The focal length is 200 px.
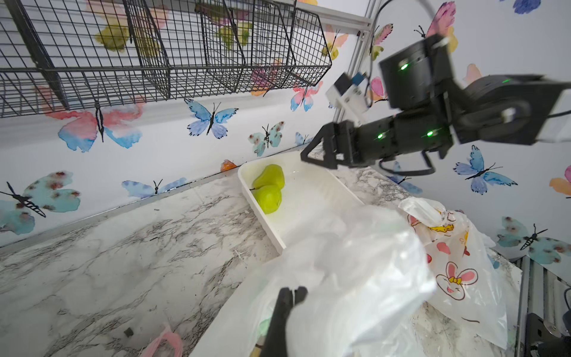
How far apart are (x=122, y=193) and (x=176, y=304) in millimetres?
290

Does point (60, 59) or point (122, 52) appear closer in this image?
point (60, 59)

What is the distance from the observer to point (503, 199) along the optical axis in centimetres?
59.3

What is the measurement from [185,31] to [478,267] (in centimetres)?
67.8

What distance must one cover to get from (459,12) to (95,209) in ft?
3.362

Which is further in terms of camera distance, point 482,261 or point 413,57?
point 482,261

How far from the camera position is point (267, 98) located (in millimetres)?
602

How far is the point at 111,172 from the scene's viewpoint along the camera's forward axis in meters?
0.431

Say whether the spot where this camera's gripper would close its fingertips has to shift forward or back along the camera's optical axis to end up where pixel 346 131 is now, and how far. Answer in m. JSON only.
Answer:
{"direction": "forward", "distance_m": 0.186}

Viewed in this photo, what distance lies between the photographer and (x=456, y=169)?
65.3 cm

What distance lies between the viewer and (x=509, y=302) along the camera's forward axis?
0.477 meters

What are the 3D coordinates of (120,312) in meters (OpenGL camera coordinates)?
(-0.270, -0.196, -0.322)

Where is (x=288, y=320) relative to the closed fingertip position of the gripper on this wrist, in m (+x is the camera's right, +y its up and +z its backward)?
(0.000, 0.003, 0.022)

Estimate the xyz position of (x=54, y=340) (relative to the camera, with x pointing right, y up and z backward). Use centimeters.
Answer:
(-33.5, -21.2, -28.6)

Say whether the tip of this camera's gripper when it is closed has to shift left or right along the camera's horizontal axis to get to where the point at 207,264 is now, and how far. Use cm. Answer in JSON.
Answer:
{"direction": "left", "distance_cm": 16.2}

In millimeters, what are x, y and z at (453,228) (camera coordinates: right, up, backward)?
(337, -89, -406)

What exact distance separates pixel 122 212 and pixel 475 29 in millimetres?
978

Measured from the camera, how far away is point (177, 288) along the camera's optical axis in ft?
1.182

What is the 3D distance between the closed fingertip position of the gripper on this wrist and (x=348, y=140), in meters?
0.230

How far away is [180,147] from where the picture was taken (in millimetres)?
504

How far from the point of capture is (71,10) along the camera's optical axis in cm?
28.0

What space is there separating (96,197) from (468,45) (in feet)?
3.274

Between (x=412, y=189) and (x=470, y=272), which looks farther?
(x=412, y=189)

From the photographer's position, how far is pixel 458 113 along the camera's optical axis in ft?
0.683

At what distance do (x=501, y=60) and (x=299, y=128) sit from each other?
22.71 inches

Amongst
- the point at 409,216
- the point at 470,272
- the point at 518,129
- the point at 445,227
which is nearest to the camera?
the point at 518,129

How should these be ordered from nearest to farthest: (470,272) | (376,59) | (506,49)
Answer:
(470,272)
(506,49)
(376,59)
